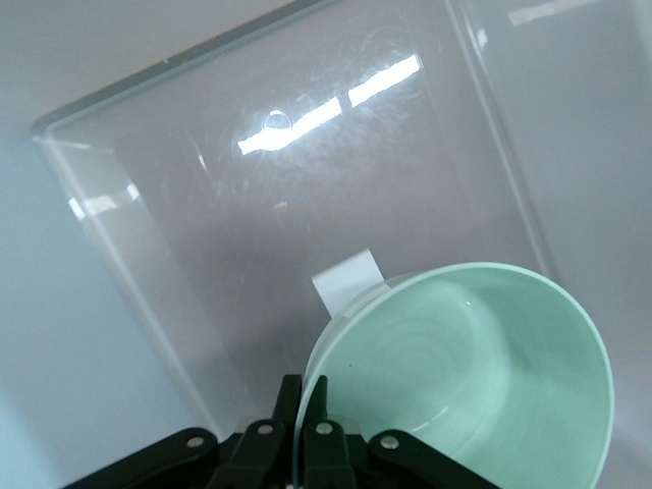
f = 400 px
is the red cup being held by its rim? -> Held by the rim, but it's light green
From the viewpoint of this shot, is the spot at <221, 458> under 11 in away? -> Yes
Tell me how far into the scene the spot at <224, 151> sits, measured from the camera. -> Roughly 8.0 in
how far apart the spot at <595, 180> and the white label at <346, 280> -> Roughly 5.8 in
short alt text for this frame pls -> Black gripper on a mint green cup over a clear bin
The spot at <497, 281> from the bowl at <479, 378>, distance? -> Roughly 2.1 in
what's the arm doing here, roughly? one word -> Grasping
